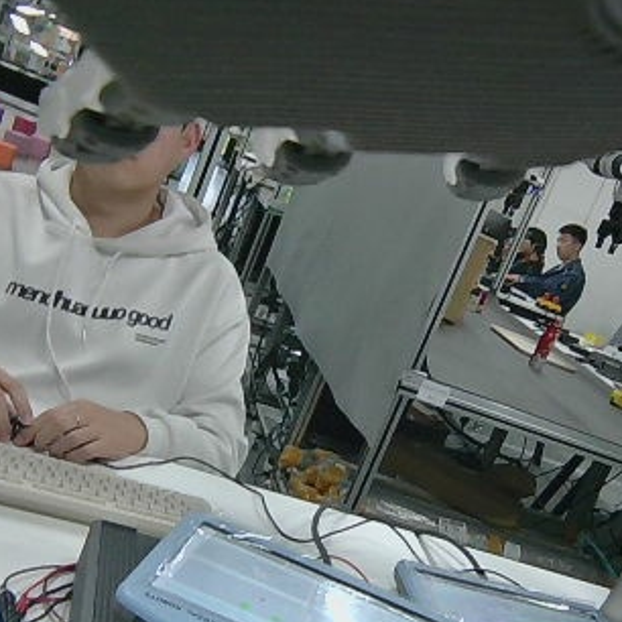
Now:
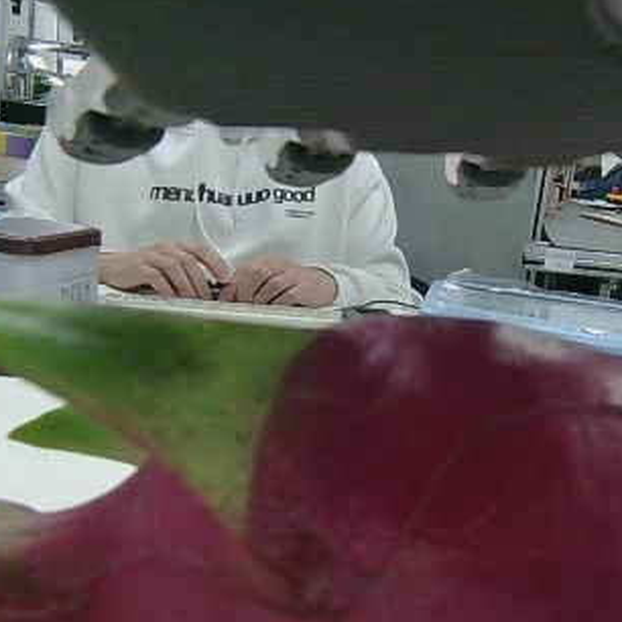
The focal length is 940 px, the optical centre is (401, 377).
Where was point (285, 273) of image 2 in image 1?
[90, 425]
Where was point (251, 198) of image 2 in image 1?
[106, 313]
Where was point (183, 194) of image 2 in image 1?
[40, 296]
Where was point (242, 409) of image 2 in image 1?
out of view
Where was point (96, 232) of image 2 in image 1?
out of view
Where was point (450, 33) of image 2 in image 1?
on the gripper
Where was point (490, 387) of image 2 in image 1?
out of view
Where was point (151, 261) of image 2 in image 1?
out of view
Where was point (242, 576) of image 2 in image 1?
out of view
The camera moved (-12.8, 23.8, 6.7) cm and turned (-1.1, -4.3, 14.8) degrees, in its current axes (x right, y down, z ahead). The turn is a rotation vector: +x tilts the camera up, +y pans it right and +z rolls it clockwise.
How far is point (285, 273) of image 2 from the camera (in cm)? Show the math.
In image 1: (90, 425)
Lens distortion: small
Corrected for the turn = (90, 425) rotated by (1.1, 4.3, -14.8) degrees = (186, 473)
Shift in y = 473 - 273 = 200 px
Pixels from centre = 473 - 377 = 96 px
Depth = (focal length · move down - pixels from centre · move ahead) / shift = (940 · 23.8 - 96 · 6.7) / 200 = (22372 - 643.2) / 200 = 21728.8 / 200 = 108.6 cm
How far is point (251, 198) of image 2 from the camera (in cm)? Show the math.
In image 1: (106, 313)
Lens distortion: small
Corrected for the turn = (106, 313) rotated by (1.1, 4.3, -14.8) degrees = (172, 364)
Shift in y = 364 - 198 = 166 px
Pixels from centre = 364 - 377 = -13 px
Depth = (focal length · move down - pixels from centre · move ahead) / shift = (940 · 23.8 - (-13) · 6.7) / 166 = (22372 - (-87.1)) / 166 = 22459.1 / 166 = 135.3 cm
